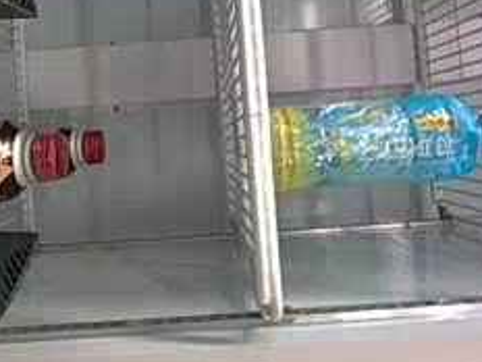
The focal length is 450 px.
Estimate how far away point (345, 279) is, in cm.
39.9
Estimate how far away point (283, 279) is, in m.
0.412
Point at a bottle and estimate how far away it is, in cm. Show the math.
Position in the image: (412, 140)
Edges: (396, 100), (403, 179)
Size in the image = √((403 − 396)² + (179 − 100)²) = 79 px
True size ≈ 5.9 cm
Depth = focal length × true size / size in the image = 450 × 5.9 / 79 = 33.6 cm
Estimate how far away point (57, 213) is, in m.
0.656
